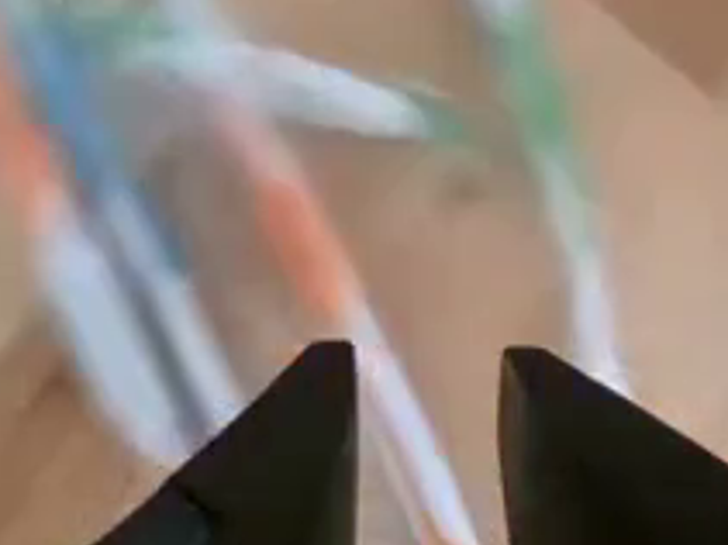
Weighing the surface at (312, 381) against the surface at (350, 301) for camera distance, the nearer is the surface at (312, 381).
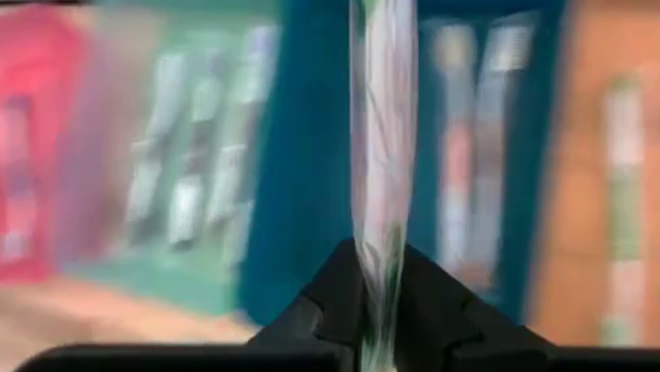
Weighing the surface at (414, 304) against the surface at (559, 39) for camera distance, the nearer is the surface at (414, 304).
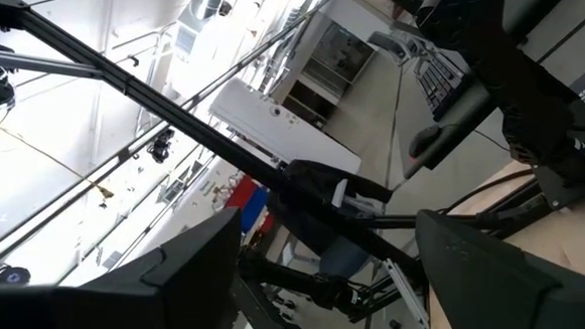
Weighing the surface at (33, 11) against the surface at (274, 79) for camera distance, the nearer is the surface at (33, 11).
